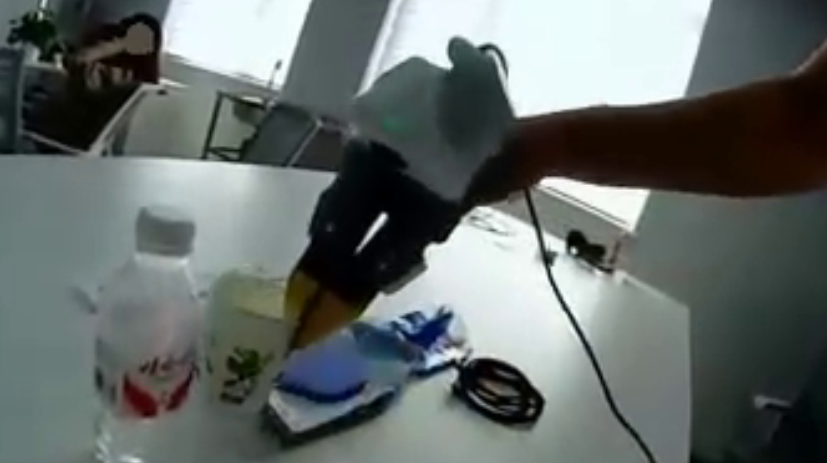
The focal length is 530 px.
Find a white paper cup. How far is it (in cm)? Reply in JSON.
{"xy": [247, 334], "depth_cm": 31.1}
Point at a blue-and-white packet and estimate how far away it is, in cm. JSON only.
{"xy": [354, 367], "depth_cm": 51.5}
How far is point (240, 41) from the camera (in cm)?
352.8
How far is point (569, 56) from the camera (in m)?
2.32
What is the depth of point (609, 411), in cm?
64.8
